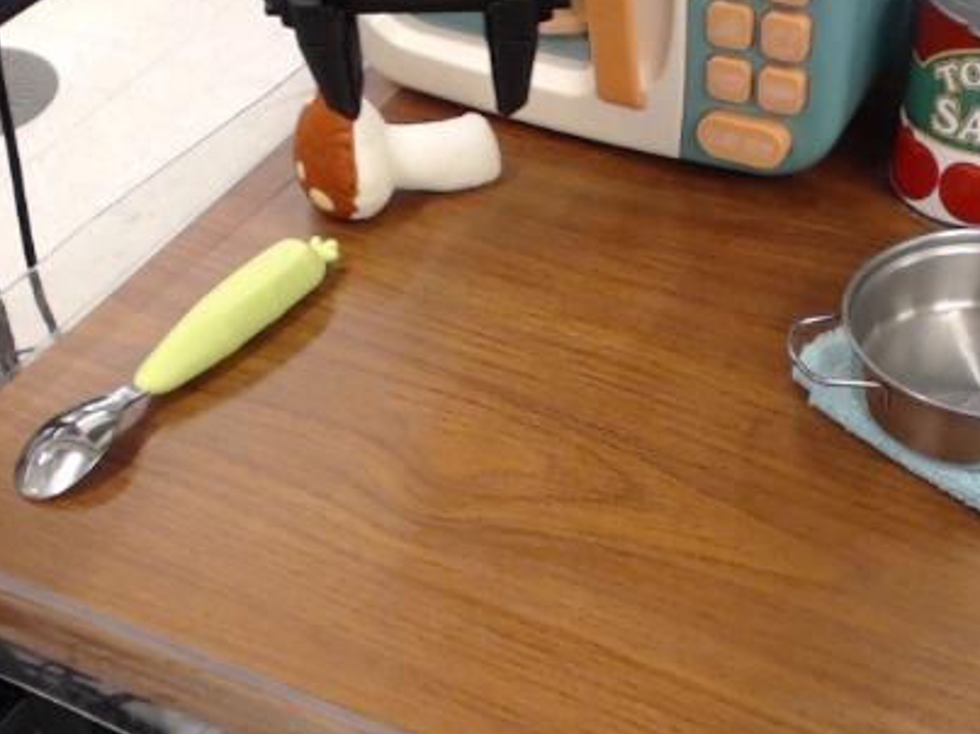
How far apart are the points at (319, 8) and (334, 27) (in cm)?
0.8
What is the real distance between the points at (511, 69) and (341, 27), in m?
0.06
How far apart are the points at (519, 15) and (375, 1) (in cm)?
4.8
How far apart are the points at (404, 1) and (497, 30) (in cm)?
3.2
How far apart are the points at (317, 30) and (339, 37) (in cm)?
0.8
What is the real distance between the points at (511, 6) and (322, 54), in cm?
6.7
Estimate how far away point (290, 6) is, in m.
0.48
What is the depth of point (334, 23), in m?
0.48
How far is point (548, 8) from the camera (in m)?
0.49
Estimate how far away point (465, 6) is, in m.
0.49
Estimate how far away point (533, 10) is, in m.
0.48
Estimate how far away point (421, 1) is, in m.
0.48
